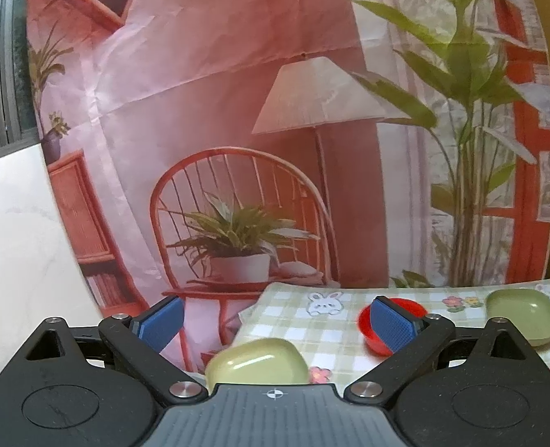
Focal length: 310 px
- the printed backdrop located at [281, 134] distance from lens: 55 centimeters
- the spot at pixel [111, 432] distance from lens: 4 centimeters
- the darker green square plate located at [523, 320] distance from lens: 39 centimeters
